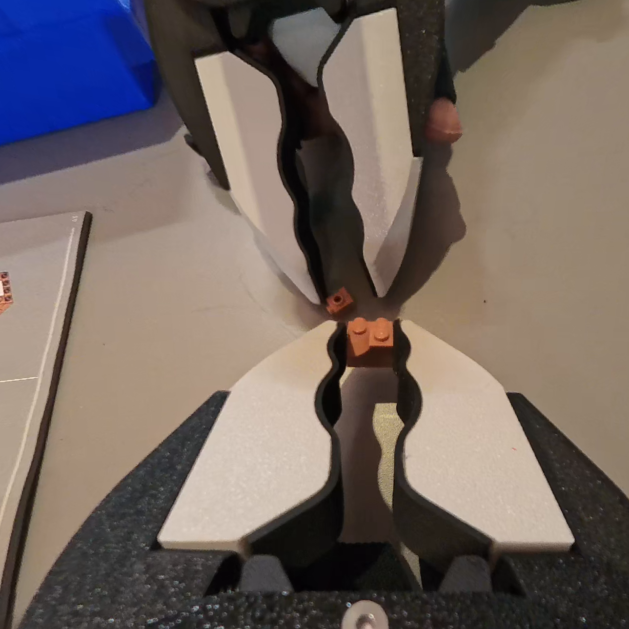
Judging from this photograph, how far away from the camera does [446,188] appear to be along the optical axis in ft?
0.650

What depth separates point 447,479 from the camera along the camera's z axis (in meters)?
0.066

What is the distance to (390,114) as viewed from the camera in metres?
0.136

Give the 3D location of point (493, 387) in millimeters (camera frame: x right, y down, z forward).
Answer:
(44, 18, 88)

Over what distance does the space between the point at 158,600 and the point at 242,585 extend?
11mm

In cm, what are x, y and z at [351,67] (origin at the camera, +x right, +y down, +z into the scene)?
(1.4, -7.8, 13.5)

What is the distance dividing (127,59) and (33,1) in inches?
1.55

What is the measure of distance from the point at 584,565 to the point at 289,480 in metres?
0.050

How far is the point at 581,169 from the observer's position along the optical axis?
185 mm

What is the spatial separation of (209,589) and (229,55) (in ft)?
0.504

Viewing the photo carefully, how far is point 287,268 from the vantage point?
16.9cm

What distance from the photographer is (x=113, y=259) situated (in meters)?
0.226

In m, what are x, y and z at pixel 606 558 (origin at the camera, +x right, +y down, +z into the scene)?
(0.045, 0.037, 0.050)

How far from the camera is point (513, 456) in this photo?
69 millimetres

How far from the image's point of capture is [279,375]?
0.331 feet

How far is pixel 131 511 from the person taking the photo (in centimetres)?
6.8
